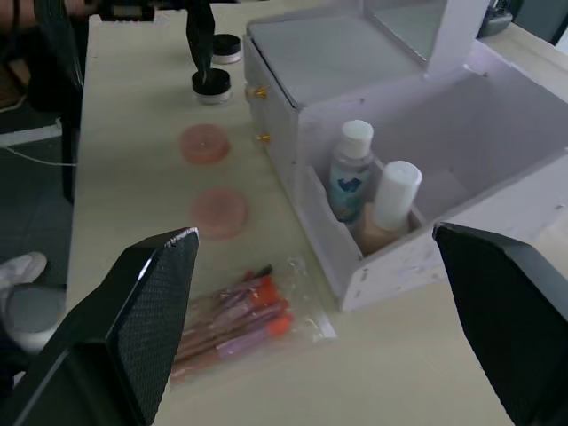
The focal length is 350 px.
A speaker who always confuses left and right asks for 'the right one' of the compact located at (211, 92) and the white cap located at (401, 179) in this picture. Which do they actually want, the compact located at (211, 92) or the white cap located at (401, 179)?
the compact
To nest the compact located at (211, 92) onto the white cap located at (401, 179), which horizontal direction must the compact located at (211, 92) move as the camera sees it: left or right?
right
For an observer way out past the beige bottle located at (383, 224) and the compact located at (211, 92), facing the camera, which would be the background object, the beige bottle located at (383, 224) or the compact located at (211, 92)?
the beige bottle
